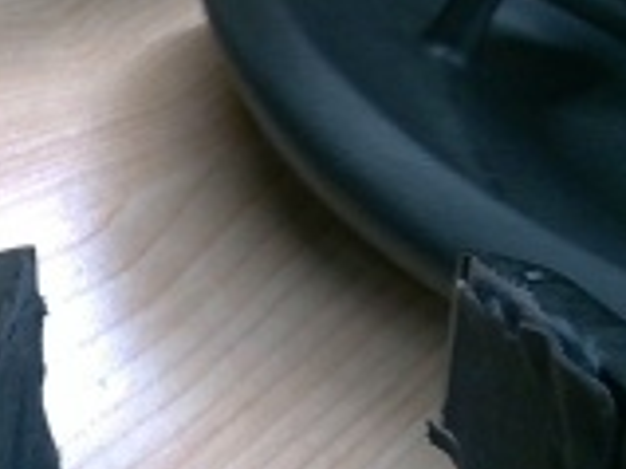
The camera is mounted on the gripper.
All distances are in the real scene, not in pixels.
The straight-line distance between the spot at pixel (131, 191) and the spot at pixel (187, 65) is 4.2 cm.
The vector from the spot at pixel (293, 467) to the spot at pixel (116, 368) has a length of 4.1 cm.
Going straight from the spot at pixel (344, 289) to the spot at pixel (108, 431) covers 6.6 cm.
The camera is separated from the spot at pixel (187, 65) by 21.1 cm.
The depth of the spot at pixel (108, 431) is 15.6 cm.
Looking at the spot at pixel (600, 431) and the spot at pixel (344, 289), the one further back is the spot at pixel (344, 289).
